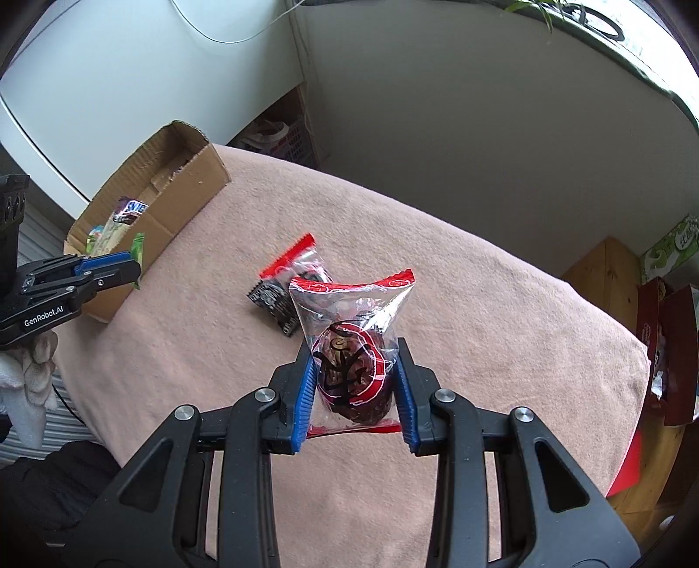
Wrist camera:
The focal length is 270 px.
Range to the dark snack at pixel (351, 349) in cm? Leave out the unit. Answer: 9.5
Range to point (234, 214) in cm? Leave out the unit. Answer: 26.6
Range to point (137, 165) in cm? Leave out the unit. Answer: 28.5
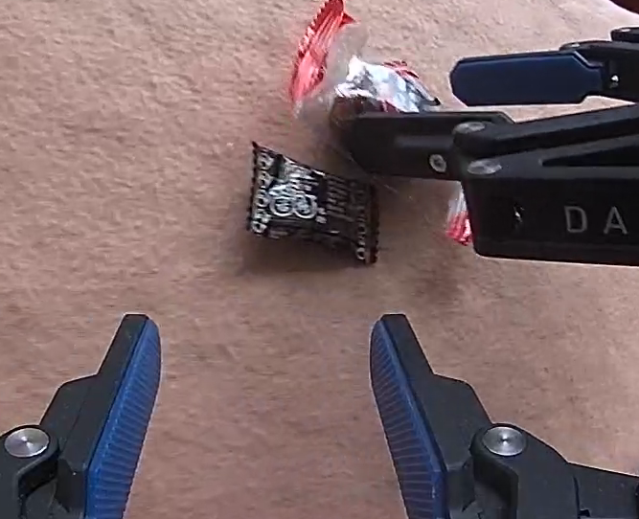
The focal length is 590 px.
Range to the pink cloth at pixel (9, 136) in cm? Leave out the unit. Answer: 14.9
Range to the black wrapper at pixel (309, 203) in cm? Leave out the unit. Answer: 17.6
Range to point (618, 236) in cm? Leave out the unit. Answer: 10.3
